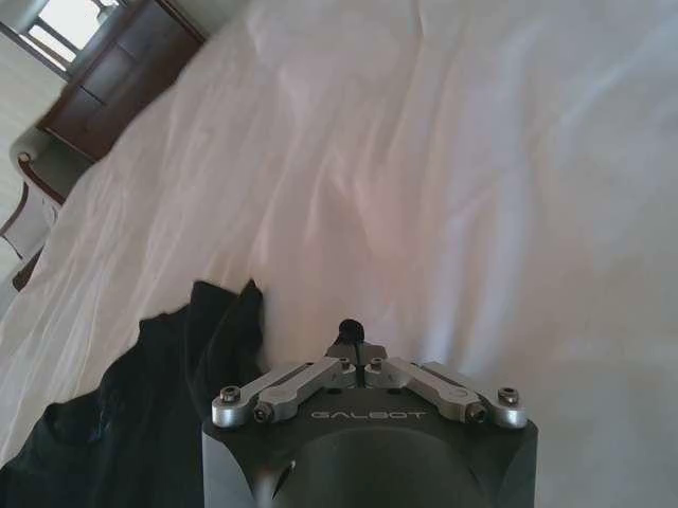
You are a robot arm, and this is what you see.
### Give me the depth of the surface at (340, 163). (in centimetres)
About 36.1 cm

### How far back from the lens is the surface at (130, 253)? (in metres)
About 0.599 m

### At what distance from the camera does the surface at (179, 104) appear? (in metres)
About 1.000 m

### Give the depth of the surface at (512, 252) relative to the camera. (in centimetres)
About 21.0 cm

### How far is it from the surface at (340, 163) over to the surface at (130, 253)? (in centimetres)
About 39.1 cm

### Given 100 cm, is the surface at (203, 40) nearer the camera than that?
No

